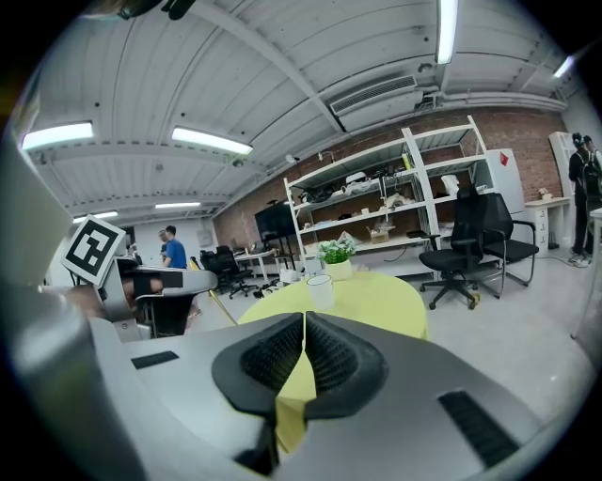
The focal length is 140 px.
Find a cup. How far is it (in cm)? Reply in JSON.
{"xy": [321, 286], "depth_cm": 42.6}
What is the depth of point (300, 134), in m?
2.658
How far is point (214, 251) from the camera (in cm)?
591.3
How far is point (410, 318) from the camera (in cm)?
28.6
